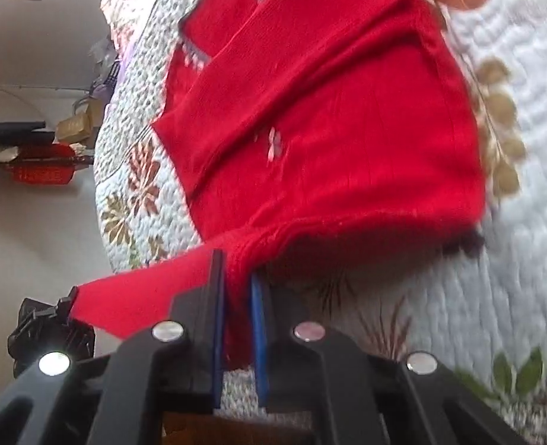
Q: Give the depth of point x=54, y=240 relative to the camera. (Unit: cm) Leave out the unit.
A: 222.9
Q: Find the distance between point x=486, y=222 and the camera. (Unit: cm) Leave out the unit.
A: 22.7
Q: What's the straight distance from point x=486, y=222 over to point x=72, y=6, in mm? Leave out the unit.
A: 2524
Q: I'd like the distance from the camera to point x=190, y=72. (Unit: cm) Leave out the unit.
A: 46.9
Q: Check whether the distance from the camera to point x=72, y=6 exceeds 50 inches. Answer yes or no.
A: yes
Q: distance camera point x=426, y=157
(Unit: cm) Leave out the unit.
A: 25.1
